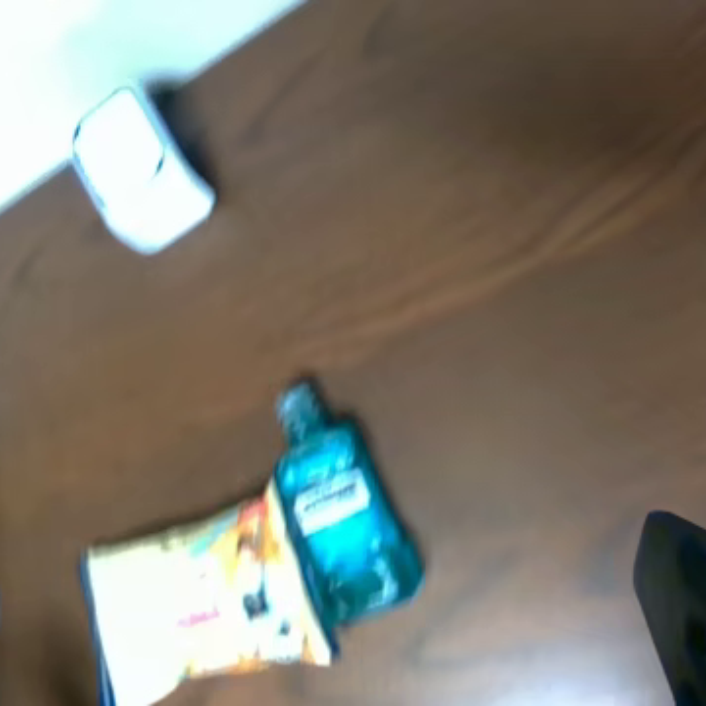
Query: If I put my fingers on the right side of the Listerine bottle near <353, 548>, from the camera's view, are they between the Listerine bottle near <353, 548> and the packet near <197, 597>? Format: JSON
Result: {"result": "no"}
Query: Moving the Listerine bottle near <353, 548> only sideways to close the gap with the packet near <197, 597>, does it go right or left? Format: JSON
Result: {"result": "left"}
